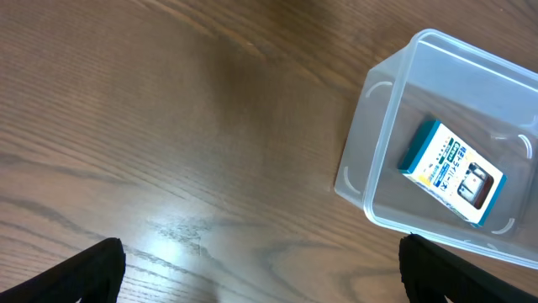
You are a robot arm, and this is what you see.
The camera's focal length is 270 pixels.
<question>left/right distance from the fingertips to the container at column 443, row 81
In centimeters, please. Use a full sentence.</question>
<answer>The horizontal offset in the image from the tool tip to the container at column 443, row 81 is 21.0 cm right.</answer>
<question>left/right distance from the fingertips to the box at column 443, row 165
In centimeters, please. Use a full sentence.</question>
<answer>The horizontal offset in the image from the tool tip to the box at column 443, row 165 is 21.3 cm right.</answer>
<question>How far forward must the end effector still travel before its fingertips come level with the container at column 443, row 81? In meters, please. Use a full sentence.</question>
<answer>The approach-axis offset between the TCP and the container at column 443, row 81 is 0.264 m.</answer>
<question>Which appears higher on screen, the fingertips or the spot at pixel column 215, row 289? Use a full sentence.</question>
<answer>The fingertips are higher in the picture.</answer>
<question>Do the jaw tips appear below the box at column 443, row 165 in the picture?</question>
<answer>Yes.</answer>
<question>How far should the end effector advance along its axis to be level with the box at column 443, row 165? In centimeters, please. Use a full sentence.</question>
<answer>Looking down the gripper's axis, the fingertips are behind the box at column 443, row 165 by 22.4 cm.</answer>
